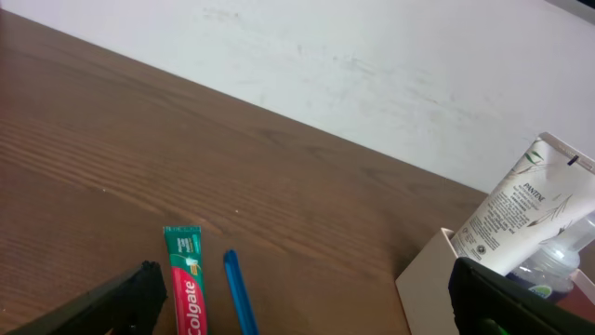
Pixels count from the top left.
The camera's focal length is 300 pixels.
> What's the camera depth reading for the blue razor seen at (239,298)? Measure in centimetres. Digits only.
25.6
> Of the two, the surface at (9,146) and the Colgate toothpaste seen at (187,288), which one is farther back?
surface at (9,146)
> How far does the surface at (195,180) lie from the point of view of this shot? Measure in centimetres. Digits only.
36.2
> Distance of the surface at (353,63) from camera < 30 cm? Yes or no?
No.
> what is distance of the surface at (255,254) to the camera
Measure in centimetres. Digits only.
30.8
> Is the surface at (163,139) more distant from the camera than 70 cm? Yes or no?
No.
